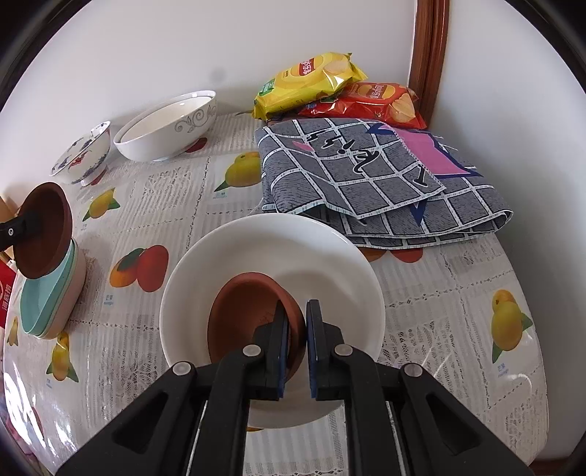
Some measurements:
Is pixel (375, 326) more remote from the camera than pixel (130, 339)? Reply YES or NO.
NO
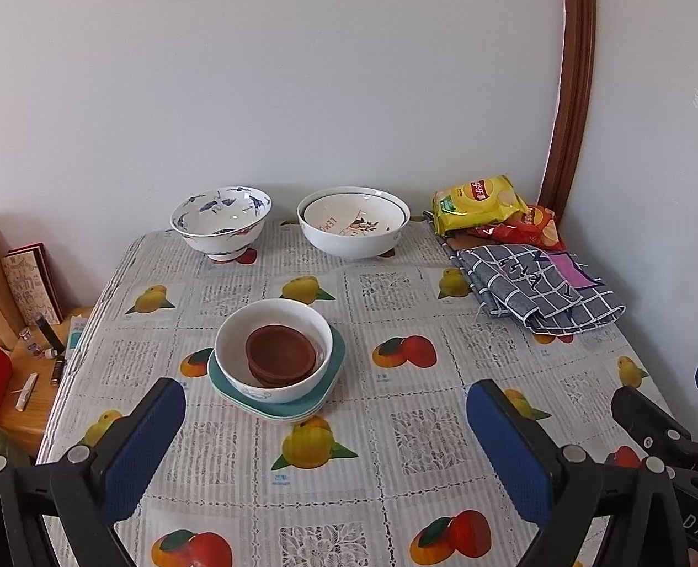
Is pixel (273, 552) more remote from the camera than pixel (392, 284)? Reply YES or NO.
NO
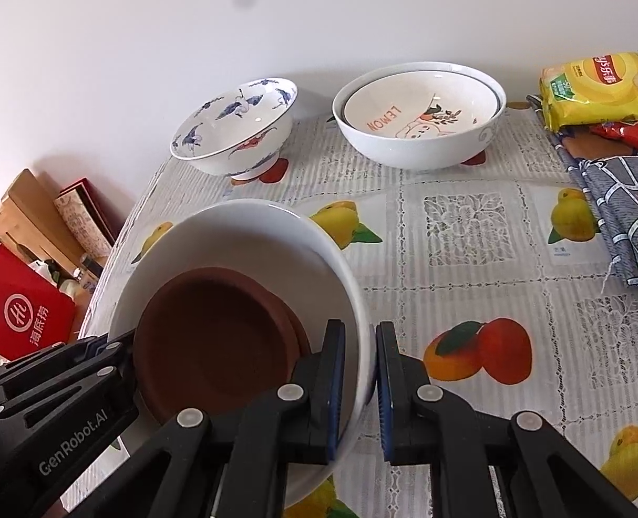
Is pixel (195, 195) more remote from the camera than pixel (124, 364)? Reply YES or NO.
YES
